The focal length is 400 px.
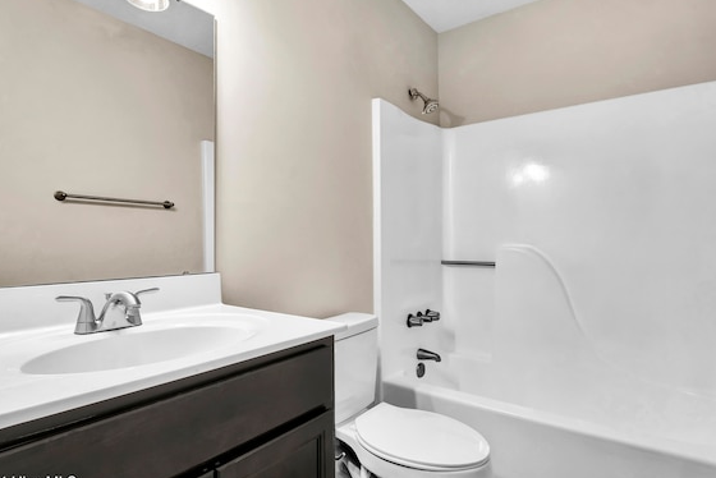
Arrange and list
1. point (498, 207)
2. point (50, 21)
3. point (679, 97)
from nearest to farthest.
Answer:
point (50, 21), point (679, 97), point (498, 207)

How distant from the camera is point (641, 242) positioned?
1878 mm

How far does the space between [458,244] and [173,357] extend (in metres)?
1.82

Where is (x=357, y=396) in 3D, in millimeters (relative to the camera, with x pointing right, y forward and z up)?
(0, 1576, -617)

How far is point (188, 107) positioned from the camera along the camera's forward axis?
1.29 meters

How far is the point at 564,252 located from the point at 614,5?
1355 mm

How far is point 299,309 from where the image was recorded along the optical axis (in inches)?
63.1

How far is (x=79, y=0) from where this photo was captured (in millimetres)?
1058

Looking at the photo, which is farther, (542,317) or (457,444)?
(542,317)

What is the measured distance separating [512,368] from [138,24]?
2.13 metres

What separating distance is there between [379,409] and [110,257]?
1.06 meters

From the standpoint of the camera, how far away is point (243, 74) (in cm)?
142

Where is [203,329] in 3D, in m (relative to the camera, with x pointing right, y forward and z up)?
(-0.40, 1.07, -0.24)

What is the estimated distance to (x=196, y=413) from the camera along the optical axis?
0.72 metres

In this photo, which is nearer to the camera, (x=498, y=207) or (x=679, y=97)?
(x=679, y=97)

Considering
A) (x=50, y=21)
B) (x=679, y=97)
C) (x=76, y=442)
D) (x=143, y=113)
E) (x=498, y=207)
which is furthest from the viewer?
(x=498, y=207)

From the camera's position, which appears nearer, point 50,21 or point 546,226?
point 50,21

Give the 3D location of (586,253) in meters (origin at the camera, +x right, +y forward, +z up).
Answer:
(1.17, 2.01, -0.07)

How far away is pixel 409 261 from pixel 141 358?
1449 mm

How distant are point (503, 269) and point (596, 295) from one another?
0.46 m

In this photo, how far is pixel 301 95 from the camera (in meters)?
1.63

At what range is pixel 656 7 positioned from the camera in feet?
6.53

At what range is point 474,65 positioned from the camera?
2.54 meters
